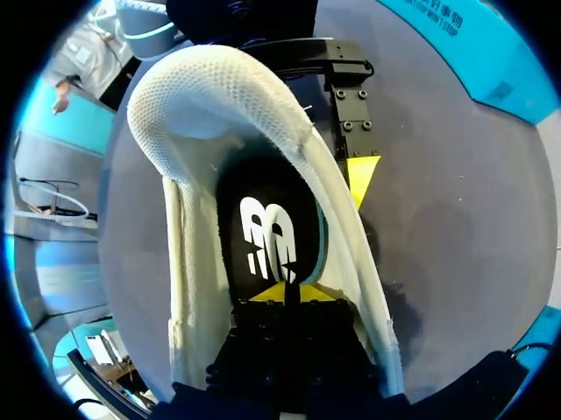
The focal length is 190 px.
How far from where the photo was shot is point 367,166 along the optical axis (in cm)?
9.5

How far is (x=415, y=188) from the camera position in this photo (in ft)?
0.405

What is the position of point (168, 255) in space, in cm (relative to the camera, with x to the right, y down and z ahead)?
(-13.1, 4.2, 16.0)

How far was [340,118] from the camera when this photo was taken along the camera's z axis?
0.299 ft

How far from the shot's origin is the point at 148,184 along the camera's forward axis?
0.573ft

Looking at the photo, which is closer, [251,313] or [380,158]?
[251,313]

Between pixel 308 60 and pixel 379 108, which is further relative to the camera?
pixel 379 108

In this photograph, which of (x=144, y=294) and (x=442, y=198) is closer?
(x=442, y=198)

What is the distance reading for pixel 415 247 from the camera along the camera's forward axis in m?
0.121

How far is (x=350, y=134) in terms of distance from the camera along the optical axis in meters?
0.092

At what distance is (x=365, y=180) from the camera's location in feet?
0.323

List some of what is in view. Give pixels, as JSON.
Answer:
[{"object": "black insole", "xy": [267, 237]}]

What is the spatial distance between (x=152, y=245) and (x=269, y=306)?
6.79 inches

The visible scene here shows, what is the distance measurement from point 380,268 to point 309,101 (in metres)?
0.155

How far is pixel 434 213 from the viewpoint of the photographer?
0.391 ft

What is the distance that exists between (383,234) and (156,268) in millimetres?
232

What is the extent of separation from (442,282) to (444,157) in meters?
0.110

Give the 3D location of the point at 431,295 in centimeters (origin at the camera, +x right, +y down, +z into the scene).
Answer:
(11.9, 6.9, 11.4)
